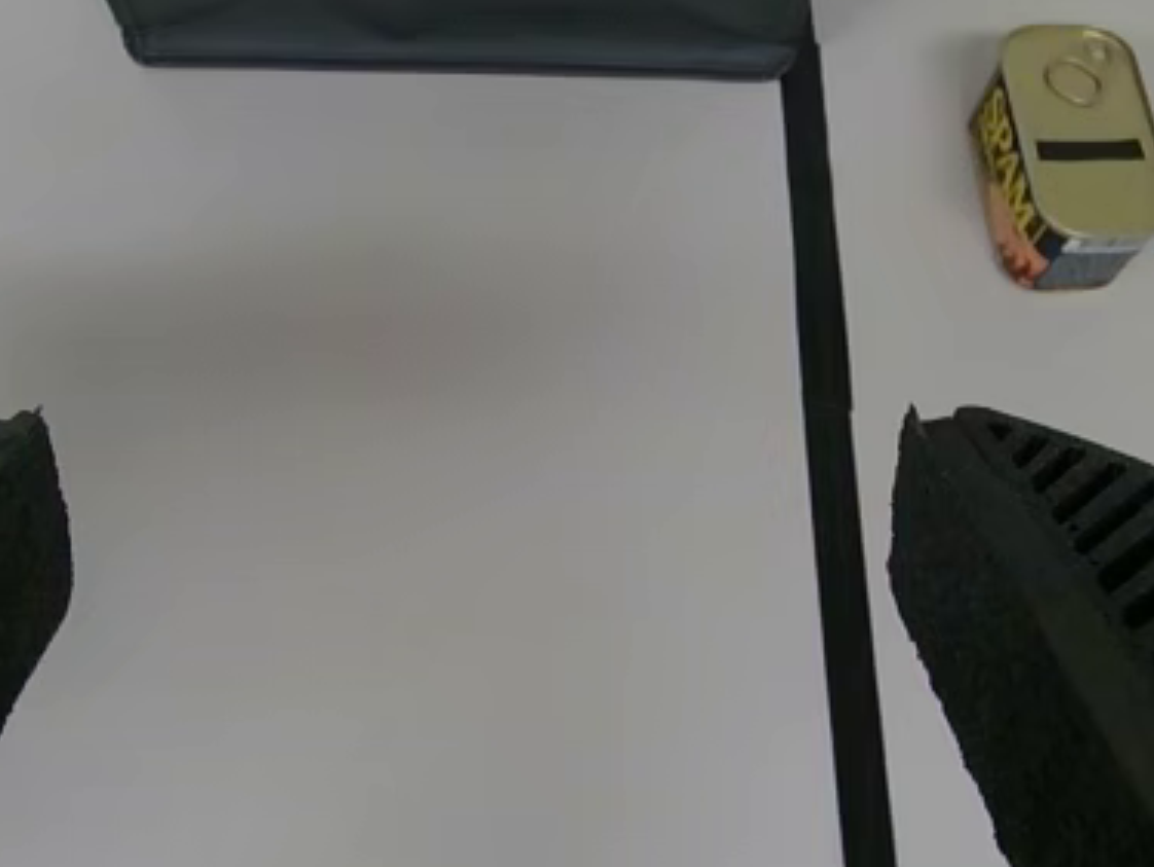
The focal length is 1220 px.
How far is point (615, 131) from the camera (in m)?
0.518
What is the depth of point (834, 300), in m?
0.486
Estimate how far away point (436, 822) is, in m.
0.402
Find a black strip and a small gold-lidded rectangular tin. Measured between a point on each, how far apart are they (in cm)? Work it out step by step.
Black strip: at (816, 223), depth ≈ 50.1 cm
Small gold-lidded rectangular tin: at (1069, 146), depth ≈ 46.5 cm
Gap across the image ≈ 9.4 cm
Depth gap = 50.1 − 46.5 = 3.6 cm
Distance = √(gap across the image² + depth gap²) = √(9.4² + 3.6²) = 10.1 cm
